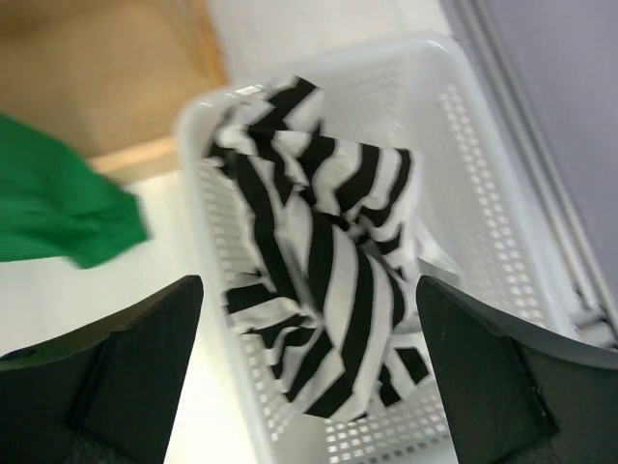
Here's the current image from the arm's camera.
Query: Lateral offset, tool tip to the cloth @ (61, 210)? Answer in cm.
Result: left by 24.6
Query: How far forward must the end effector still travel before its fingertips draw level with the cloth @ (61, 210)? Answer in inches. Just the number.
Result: 7.0
